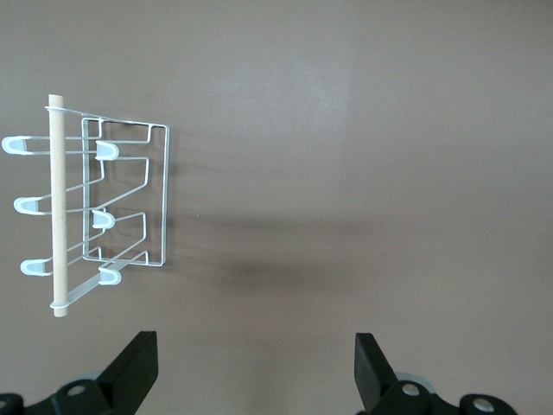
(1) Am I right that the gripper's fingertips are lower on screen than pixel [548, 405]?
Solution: No
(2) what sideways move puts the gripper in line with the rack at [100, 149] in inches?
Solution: Left: 7.5 in
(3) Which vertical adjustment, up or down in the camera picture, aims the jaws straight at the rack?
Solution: Up
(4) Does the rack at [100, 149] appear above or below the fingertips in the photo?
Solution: Above
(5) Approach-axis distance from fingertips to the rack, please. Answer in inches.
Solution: ~8.6 in
